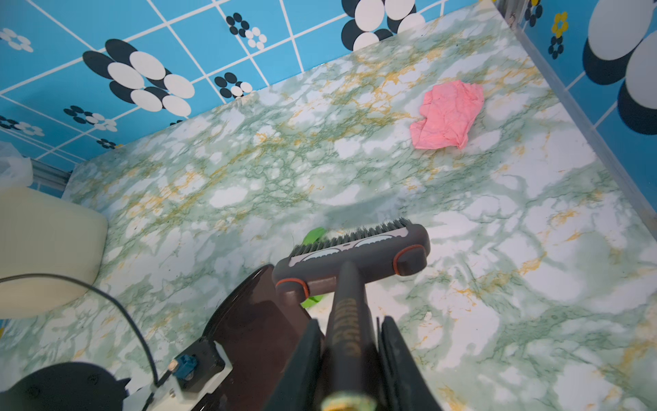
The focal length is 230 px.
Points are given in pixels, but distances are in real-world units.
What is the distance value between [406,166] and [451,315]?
7.62 inches

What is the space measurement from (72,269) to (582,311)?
2.523 ft

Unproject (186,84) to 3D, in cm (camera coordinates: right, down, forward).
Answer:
(-35.0, -23.4, 50.0)

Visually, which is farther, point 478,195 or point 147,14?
point 147,14

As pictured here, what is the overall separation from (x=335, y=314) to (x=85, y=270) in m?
0.611

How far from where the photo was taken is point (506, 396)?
0.227 meters

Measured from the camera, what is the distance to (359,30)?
1.481ft

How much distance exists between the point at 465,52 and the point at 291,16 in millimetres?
314

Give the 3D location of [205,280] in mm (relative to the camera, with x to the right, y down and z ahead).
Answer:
(-234, 127, 379)

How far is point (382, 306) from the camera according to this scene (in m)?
0.288

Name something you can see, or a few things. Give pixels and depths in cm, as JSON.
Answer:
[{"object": "dark brush", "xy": [355, 252], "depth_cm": 15.6}]

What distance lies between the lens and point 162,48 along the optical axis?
43.7 centimetres

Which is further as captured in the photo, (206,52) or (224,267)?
(206,52)

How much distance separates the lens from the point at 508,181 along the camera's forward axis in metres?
0.300

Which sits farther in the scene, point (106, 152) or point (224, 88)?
point (106, 152)

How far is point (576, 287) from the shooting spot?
24.2cm

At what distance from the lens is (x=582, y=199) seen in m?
0.269

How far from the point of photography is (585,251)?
0.250m
